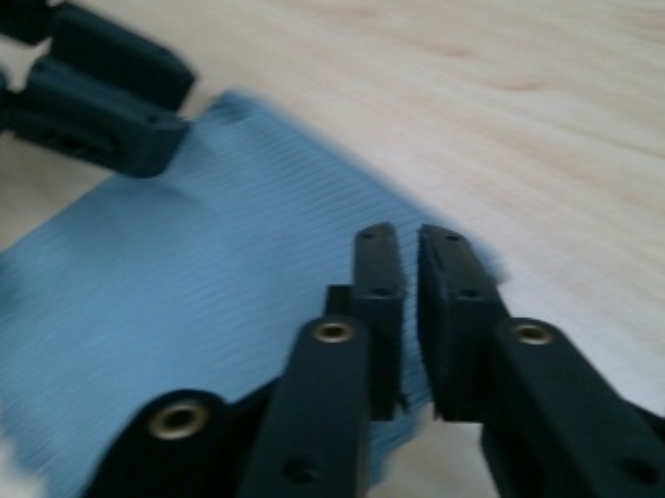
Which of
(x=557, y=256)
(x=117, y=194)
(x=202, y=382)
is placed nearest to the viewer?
(x=202, y=382)

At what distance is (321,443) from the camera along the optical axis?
0.051 meters

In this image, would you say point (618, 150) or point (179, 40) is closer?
point (618, 150)

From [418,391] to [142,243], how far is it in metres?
0.099

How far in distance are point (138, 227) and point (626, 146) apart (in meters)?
0.169

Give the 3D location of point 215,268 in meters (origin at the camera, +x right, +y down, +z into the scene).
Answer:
(-0.035, 0.006, 0.139)

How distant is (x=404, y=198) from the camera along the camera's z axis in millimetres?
143

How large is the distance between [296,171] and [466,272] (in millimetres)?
86

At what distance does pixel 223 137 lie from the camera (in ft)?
0.546

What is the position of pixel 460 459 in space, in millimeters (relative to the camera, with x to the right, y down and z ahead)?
(31, 52, 108)

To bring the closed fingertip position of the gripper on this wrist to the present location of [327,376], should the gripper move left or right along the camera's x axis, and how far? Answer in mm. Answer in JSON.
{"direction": "left", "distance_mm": 19}

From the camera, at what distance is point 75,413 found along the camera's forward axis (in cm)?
12.3

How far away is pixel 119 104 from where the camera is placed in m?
0.126

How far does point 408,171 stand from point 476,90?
49 mm

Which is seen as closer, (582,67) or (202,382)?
(202,382)

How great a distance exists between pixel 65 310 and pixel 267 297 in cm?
6.4

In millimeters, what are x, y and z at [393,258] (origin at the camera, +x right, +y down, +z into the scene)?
(12, 2, 86)

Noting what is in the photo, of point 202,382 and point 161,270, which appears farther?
point 161,270

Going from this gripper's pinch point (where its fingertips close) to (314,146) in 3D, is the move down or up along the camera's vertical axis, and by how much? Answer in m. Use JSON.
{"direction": "up", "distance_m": 0.043}

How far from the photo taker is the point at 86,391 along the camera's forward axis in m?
0.122

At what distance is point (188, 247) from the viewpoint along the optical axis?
0.147 metres

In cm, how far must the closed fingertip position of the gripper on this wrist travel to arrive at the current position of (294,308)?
3.0

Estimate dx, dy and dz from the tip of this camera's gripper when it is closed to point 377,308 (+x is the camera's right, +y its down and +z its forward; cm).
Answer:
(-1.1, 0.3, -3.7)

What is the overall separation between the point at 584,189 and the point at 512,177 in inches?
0.94

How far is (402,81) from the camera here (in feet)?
0.584

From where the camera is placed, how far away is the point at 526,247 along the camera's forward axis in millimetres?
135

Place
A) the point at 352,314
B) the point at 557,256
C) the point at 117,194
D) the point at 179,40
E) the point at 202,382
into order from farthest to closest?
the point at 179,40
the point at 117,194
the point at 557,256
the point at 202,382
the point at 352,314
